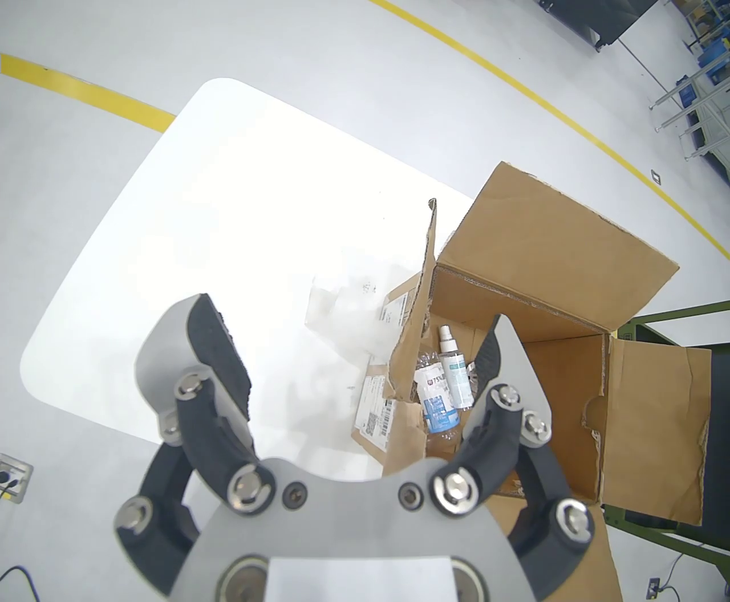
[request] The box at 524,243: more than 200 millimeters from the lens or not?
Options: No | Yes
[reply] Yes
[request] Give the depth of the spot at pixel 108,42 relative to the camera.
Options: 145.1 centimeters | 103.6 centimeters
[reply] 103.6 centimeters
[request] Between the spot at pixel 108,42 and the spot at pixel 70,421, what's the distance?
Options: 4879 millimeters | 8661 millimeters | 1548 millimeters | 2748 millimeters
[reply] 1548 millimeters
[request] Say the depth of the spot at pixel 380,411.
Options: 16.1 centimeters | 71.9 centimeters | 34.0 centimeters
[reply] 34.0 centimeters
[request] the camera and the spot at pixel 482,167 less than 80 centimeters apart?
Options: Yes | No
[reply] No
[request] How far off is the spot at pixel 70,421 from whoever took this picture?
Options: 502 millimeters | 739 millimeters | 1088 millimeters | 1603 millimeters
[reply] 739 millimeters
